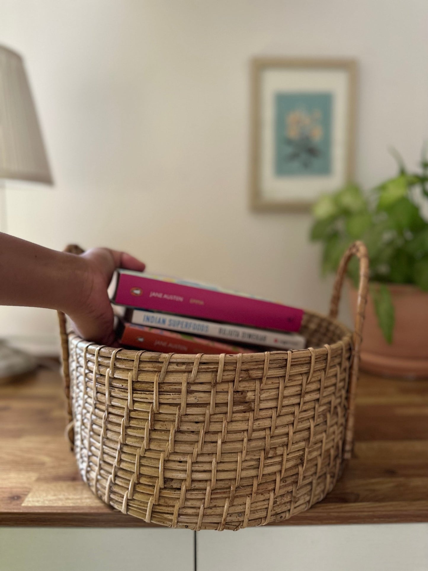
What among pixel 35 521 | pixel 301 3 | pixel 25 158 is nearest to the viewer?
pixel 35 521

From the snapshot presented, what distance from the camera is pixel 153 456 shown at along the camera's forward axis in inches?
19.9

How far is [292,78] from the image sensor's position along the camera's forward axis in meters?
1.14

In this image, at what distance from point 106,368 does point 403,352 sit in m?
0.79

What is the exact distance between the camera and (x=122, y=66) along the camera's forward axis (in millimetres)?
1126

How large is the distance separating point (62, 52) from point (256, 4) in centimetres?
53

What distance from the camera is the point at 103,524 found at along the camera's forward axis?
55cm

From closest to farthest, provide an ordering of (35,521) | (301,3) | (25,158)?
1. (35,521)
2. (25,158)
3. (301,3)

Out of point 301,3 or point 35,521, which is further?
point 301,3

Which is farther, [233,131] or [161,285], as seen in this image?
[233,131]

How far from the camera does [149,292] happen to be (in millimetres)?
600

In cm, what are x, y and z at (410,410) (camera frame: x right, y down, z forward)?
(41, 26, 88)

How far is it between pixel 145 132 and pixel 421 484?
101cm

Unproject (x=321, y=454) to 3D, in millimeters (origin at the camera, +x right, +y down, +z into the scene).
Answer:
(143, 225, 563)

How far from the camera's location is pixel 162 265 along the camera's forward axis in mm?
1202

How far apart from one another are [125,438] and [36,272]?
0.23 metres

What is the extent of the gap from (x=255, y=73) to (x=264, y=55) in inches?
2.4

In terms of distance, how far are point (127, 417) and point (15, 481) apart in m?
0.26

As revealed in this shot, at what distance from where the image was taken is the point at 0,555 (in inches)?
22.2

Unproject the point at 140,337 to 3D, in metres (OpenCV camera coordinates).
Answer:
(-0.10, 0.07, 0.58)

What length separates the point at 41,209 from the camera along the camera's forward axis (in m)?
1.17

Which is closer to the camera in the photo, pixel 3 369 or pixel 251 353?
pixel 251 353

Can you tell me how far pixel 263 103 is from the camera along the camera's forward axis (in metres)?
1.14
